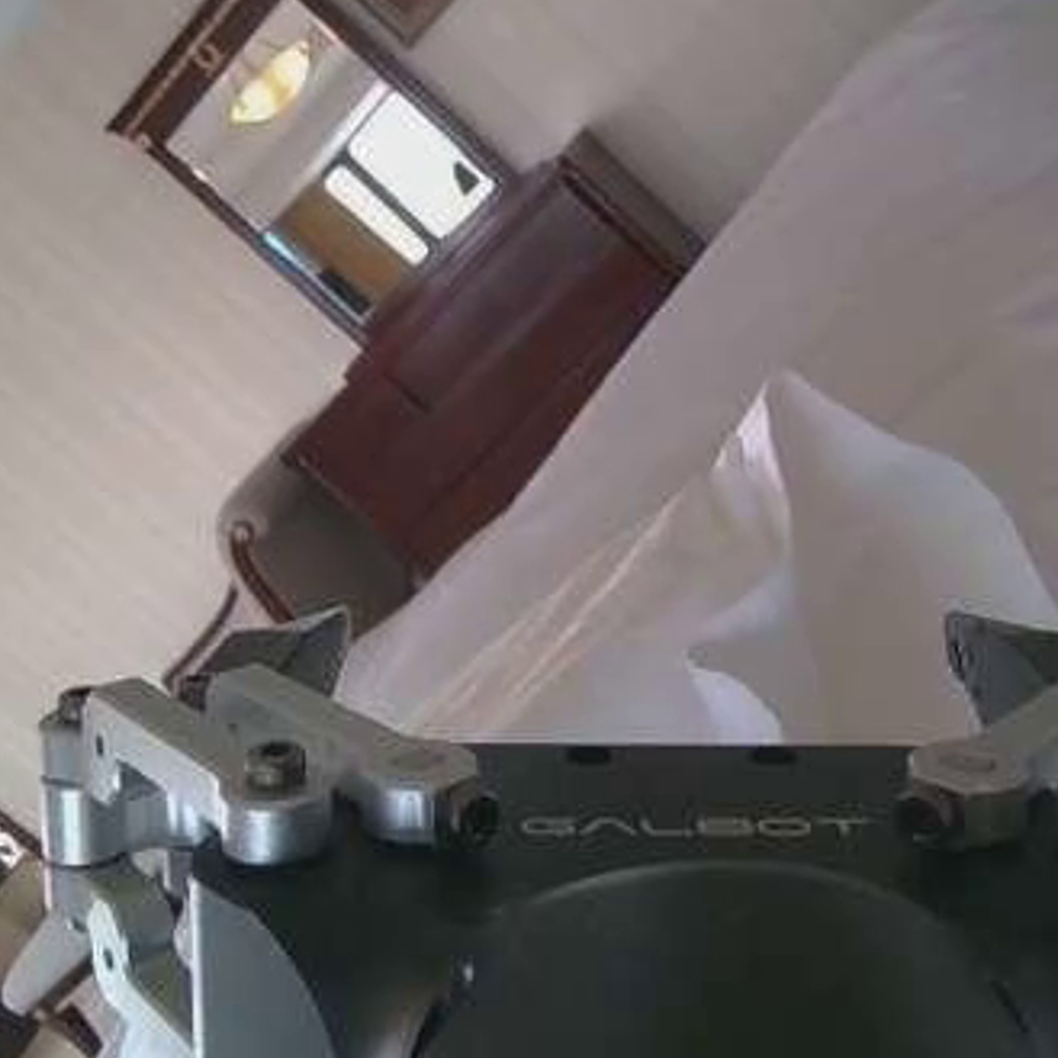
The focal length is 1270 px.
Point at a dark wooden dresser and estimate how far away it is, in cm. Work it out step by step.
Location: (480, 361)
Opposite edges: (355, 510), (633, 181)
Size in the image = √((633 - 355)² + (510 - 181)²) = 431 px
Real size ≈ 115.0 cm
Depth = focal length · real size / size in the image = 1270 · 115.0 / 431 = 338.9 cm
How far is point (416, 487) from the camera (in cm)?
336.2
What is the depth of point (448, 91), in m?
3.50
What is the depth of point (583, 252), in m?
3.13
